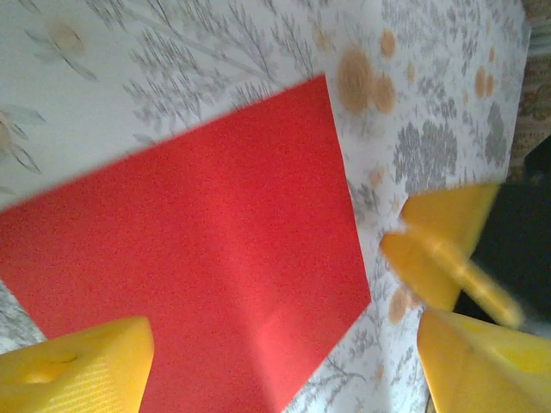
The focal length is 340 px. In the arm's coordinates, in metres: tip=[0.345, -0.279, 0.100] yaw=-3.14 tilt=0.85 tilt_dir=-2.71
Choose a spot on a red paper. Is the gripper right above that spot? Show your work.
Red paper: at (217, 234)
Where the gripper would land: (152, 268)
Gap right in the picture ≈ 0.035 m
Gap up in the picture ≈ 0.010 m
Picture right, in the arm's axes = (cos(yaw), sin(yaw)) = (cos(-3.14), sin(-3.14)) = (-1.000, -0.002)
Picture up, in the arm's axes = (-sin(yaw), cos(yaw)) = (0.002, -1.000)
Move = gap right × picture right + gap up × picture up = 0.035 × (-1.000, -0.002) + 0.010 × (0.002, -1.000) = (-0.035, -0.010) m
New position = tip + move = (0.345, -0.279) + (-0.035, -0.010) = (0.310, -0.289) m
Distance to move = √((-0.035)² + (-0.010)²) = 0.036 m
Lined up (within 0.02 m)? 0.036 ≥ 0.02, so no
